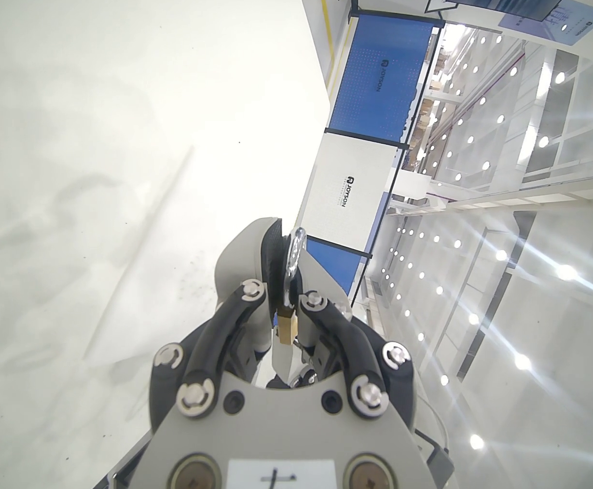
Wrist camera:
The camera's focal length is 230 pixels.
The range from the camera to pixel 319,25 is 2.0 meters.
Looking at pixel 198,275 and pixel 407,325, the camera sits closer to pixel 198,275.
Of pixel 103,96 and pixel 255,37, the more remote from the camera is pixel 255,37.
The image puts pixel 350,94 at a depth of 2.8 meters.
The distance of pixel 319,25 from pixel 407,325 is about 7.2 meters.
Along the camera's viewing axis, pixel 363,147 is 2.9 meters out.
